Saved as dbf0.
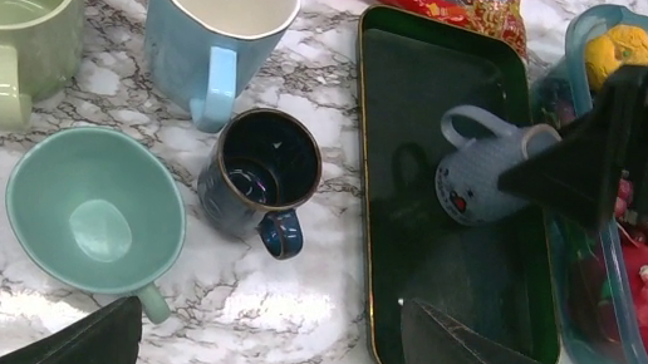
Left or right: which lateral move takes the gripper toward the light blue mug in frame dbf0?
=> left
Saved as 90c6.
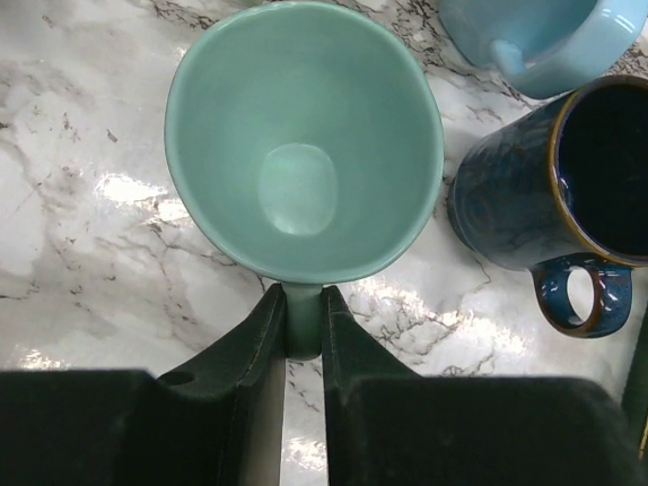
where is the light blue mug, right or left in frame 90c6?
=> right
